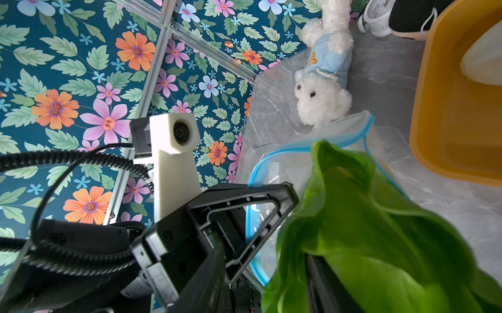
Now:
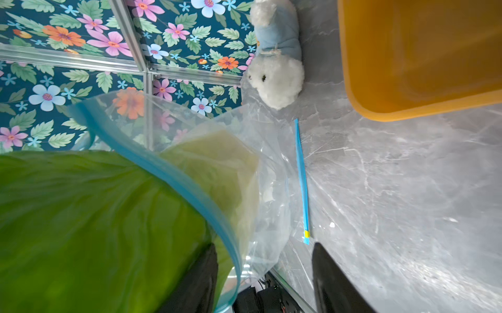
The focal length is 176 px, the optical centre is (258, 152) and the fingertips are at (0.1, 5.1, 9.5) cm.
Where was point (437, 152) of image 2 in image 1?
[456, 208]
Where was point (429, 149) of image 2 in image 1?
[450, 204]
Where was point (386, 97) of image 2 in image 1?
[434, 155]
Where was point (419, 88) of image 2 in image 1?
[455, 159]
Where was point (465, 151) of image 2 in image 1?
[479, 214]
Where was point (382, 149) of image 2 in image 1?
[408, 192]
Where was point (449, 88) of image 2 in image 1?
[479, 167]
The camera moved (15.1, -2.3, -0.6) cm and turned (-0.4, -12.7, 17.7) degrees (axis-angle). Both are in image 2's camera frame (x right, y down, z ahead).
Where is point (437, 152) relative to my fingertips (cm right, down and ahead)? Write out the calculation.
Same point in image 1: (456, 208)
Lens distortion: small
Corrected for the turn = (456, 208) rotated by (0.4, 12.7, -17.7) degrees = (588, 134)
Parallax in x = 588 − 437 = 151 px
Pixels from centre = 588 − 258 = 330 px
Depth = (focal length × move right − pixels from centre × move ahead) / parallax = (176 × 15.1 − 330 × (-0.6)) / 151 = (2657.6 − (-198)) / 151 = 2855.6 / 151 = 18.9 cm
Right of the camera = (x − centre x) × depth / focal length = (437 − 258) × 18.9 / 176 = 19.2 cm
Down from the camera = (y − centre y) × depth / focal length = (152 − 152) × 18.9 / 176 = 0.0 cm
From the fingertips = (right, down, depth) − fingertips = (19.2, 0.0, 18.9) − (0.1, 5.1, 9.5) = (19.1, -5.1, 9.4) cm
Would closing now pinch that exact spot? no
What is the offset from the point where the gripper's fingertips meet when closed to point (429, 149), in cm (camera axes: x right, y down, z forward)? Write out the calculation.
Same point in image 1: (450, 204)
Lens distortion: small
Corrected for the turn = (450, 204) rotated by (0.4, 12.7, -17.7) degrees = (575, 131)
Parallax in x = 575 − 429 = 146 px
Pixels from centre = 575 − 258 = 317 px
Depth = (focal length × move right − pixels from centre × move ahead) / parallax = (176 × 15.1 − 317 × (-0.6)) / 146 = (2657.6 − (-190.2)) / 146 = 2847.8 / 146 = 19.5 cm
Right of the camera = (x − centre x) × depth / focal length = (429 − 258) × 19.5 / 176 = 18.9 cm
Down from the camera = (y − centre y) × depth / focal length = (149 − 152) × 19.5 / 176 = -0.3 cm
From the fingertips = (right, down, depth) − fingertips = (18.9, -0.3, 19.5) − (0.1, 5.1, 9.5) = (18.8, -5.4, 10.0) cm
Would closing now pinch that exact spot? no
